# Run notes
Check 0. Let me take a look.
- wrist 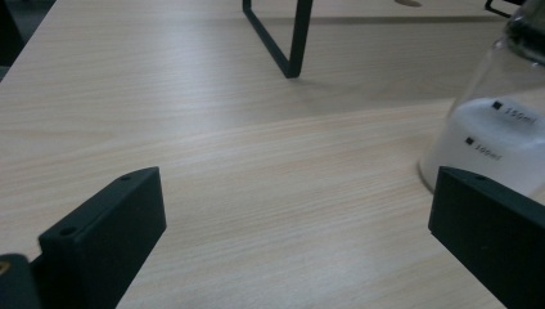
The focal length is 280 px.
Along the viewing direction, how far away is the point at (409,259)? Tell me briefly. Approximately 13.9 centimeters.
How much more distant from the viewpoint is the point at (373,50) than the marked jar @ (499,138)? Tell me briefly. Something like 18.0 centimeters.
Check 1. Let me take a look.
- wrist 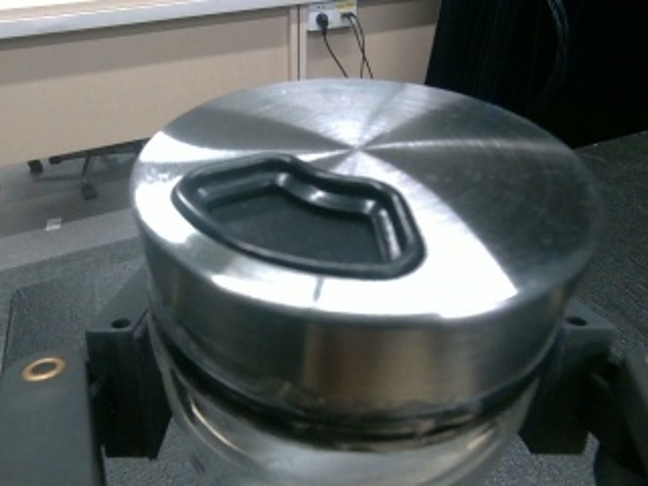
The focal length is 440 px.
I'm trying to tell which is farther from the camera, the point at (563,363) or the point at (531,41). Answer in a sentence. That would be the point at (531,41).
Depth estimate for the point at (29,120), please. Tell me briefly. Roughly 118.7 centimeters.
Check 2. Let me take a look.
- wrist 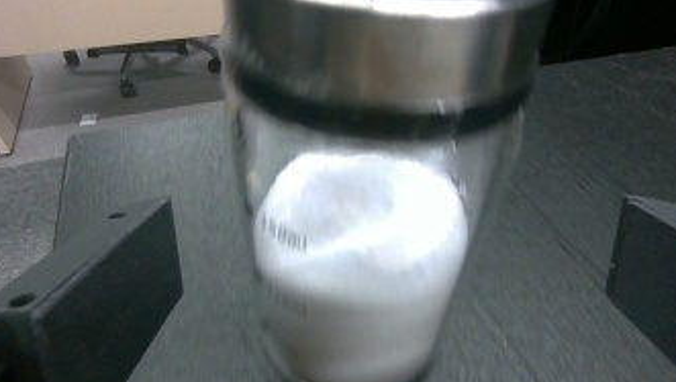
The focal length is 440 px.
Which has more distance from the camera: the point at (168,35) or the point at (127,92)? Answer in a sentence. The farther one is the point at (127,92).
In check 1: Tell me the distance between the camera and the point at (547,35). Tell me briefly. About 128.1 centimeters.
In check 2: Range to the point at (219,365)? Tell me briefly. 12.9 centimeters from the camera.
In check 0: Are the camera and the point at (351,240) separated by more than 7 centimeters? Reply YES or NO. YES.
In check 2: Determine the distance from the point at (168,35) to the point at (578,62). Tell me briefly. About 135.5 centimeters apart.
